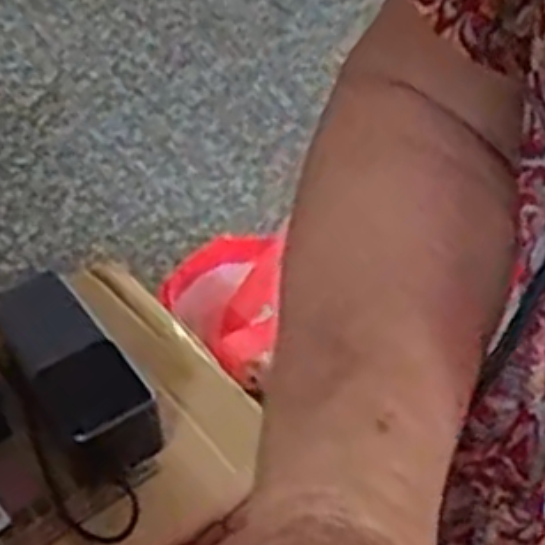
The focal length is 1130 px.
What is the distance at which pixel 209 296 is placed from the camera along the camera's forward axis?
87.8 centimetres

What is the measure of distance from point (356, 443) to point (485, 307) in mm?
92

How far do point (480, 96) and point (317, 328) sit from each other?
0.102 metres

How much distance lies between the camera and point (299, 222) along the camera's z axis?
33.5cm

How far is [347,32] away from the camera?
1.357 m

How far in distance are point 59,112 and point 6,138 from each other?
71 millimetres

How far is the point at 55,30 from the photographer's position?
138.6 centimetres

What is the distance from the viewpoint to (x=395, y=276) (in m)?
0.289

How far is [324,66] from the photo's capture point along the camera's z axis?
130.2 cm

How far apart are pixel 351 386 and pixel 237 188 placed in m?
0.941

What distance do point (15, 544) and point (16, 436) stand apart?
0.065m

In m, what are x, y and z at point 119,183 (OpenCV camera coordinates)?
(-0.162, -0.095, 1.192)

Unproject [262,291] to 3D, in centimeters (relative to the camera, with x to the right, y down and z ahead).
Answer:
(-0.7, 1.3, 82.7)

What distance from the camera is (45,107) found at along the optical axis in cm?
127.8

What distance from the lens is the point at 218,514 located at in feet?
2.113

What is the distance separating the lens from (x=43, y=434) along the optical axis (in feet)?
2.025

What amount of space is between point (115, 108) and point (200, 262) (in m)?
0.484

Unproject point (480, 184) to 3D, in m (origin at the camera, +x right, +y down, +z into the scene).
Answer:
(0.060, -0.025, 0.329)
